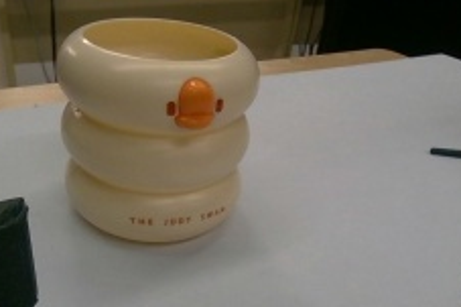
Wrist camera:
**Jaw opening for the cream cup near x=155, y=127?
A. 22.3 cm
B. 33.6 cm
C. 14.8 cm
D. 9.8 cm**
D

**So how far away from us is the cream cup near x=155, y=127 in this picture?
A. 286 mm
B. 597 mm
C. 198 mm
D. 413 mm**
C

